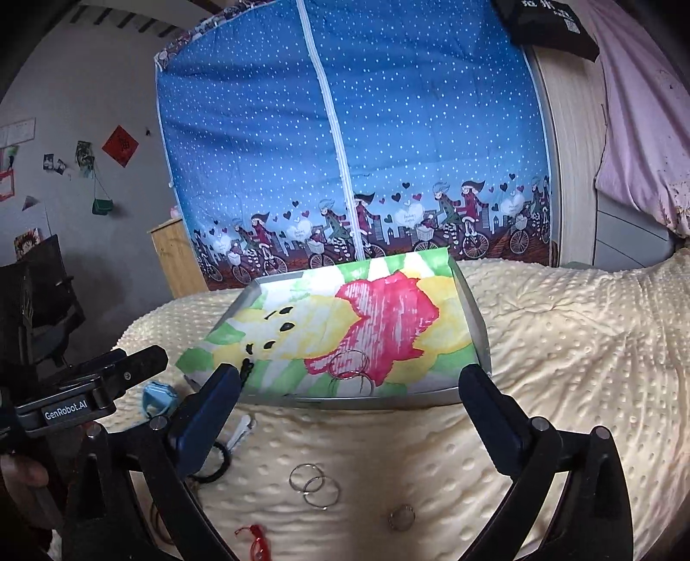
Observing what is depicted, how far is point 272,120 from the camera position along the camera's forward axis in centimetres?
76.4

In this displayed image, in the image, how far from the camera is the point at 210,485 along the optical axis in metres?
0.17

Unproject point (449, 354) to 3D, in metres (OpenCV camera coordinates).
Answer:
(0.109, 0.068, 0.262)

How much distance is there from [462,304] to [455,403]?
0.15 metres

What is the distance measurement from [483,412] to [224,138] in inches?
43.16

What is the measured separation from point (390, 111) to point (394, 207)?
12.65 inches

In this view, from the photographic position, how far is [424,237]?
82.8cm

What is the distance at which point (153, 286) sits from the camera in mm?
1915

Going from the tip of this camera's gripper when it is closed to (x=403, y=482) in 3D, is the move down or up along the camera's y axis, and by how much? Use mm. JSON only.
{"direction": "down", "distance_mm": 112}

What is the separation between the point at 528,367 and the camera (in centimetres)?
21.0

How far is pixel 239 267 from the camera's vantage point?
1.03m

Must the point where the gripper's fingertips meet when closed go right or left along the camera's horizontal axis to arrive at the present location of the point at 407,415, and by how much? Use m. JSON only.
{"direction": "right", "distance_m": 0.053}

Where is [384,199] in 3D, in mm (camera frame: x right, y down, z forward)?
(119, -293, 807)

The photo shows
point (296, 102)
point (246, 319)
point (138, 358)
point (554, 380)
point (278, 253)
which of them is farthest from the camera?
point (278, 253)

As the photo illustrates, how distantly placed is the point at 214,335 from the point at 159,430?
0.33m

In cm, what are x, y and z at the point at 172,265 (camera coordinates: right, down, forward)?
(-104.0, -15.1, 133.0)

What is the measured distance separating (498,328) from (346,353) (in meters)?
0.18

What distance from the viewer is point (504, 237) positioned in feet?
2.55

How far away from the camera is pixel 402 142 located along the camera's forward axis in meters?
0.72

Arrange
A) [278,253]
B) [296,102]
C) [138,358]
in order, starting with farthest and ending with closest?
[278,253] → [296,102] → [138,358]

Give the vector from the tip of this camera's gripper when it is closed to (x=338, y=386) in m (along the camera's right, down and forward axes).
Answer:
(-0.010, 0.062, 0.133)

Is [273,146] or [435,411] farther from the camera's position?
[273,146]

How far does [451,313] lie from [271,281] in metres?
0.31

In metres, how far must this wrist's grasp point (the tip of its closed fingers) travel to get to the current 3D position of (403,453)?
0.12

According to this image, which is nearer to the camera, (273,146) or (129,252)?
(273,146)

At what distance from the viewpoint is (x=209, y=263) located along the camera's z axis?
107.8cm

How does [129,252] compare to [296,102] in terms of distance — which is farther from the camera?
[129,252]
